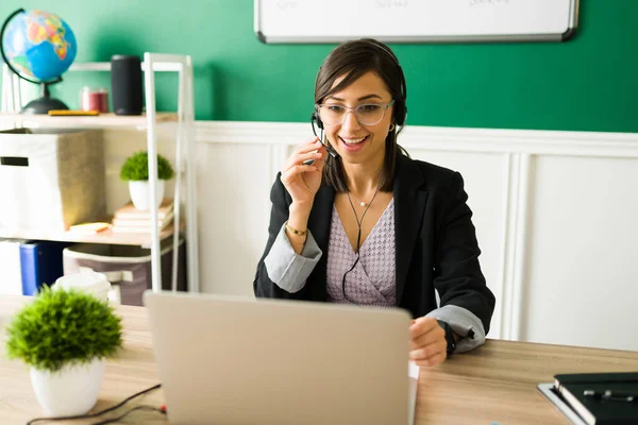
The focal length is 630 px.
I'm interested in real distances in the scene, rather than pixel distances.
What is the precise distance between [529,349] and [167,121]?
5.28 feet

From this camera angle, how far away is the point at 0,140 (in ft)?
7.61

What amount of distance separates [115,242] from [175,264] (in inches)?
9.8

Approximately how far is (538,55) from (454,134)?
39 cm

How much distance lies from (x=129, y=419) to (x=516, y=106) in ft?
5.93

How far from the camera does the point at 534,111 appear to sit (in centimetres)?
225

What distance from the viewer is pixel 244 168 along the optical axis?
2.51m

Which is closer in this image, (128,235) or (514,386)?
(514,386)

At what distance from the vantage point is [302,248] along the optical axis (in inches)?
54.9

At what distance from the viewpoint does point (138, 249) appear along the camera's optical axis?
8.61 ft

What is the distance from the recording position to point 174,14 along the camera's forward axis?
2.48 m

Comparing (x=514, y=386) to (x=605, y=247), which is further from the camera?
(x=605, y=247)

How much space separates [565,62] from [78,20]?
1.87 m

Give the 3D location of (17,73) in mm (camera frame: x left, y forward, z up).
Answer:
(1119, 2355, 515)

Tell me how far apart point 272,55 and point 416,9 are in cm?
56

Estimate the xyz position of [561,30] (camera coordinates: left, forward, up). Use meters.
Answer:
(-0.83, 2.17, 0.62)

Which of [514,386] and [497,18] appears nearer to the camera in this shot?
[514,386]

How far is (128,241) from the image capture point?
2271 millimetres

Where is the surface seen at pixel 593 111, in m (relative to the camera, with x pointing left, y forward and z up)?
(-0.96, 2.21, 0.35)

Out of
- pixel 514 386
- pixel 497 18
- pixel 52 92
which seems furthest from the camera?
pixel 52 92

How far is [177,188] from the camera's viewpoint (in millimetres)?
2441

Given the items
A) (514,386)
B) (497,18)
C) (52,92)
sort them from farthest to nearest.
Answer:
(52,92) → (497,18) → (514,386)

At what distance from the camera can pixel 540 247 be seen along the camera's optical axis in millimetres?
2322
